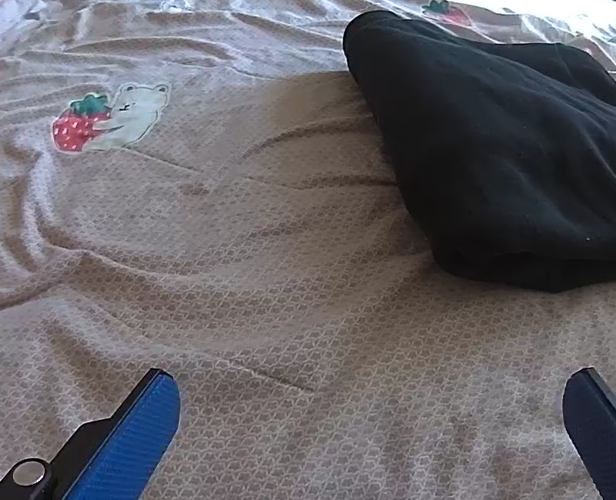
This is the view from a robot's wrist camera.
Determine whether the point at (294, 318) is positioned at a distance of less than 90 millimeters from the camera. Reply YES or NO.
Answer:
NO.
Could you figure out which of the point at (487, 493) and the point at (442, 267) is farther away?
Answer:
The point at (442, 267).
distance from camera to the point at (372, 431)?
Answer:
165 millimeters.
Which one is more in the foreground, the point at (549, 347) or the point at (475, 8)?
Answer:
The point at (549, 347).
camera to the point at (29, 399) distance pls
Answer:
163 millimeters.
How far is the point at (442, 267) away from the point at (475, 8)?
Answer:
437 millimeters.
